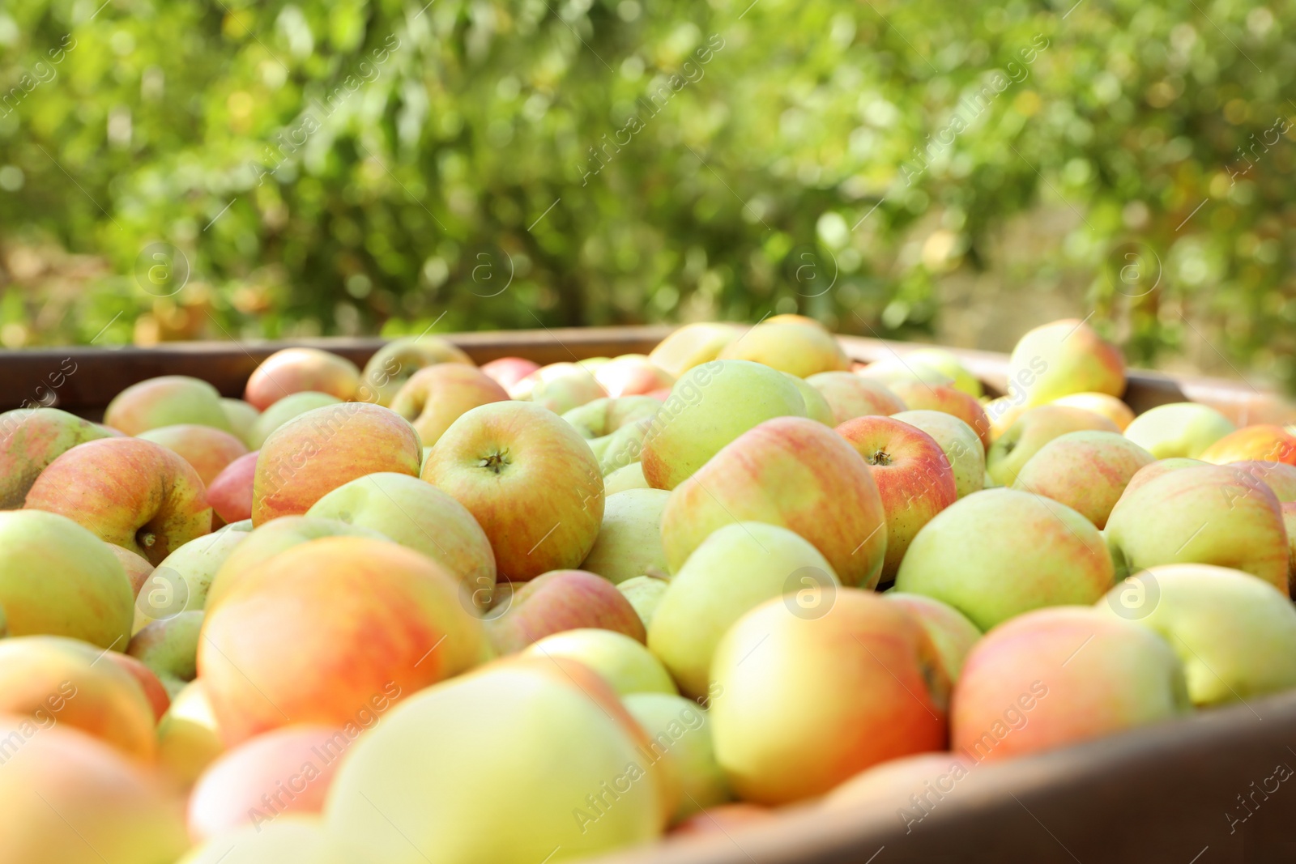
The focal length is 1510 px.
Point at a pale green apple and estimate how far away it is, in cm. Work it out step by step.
Pixel: (1008, 556)
Opposite edges: (901, 561), (1108, 556)
Size in pixels = √((1108 - 901)² + (561 - 556)²) = 207 px
Real size ≈ 7.2 cm
Depth = focal length · real size / size in pixels = 1510 · 7.2 / 207 = 52.5 cm
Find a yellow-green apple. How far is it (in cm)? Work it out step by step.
Pixel: (334, 636)
Opposite edges: (198, 673), (458, 600)
Size in pixels = √((458 - 198)² + (673 - 600)²) = 270 px
Real size ≈ 7.6 cm
Depth = focal length · real size / size in pixels = 1510 · 7.6 / 270 = 42.5 cm
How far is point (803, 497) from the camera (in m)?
0.54
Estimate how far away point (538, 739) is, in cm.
36.6
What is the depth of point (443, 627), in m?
0.43
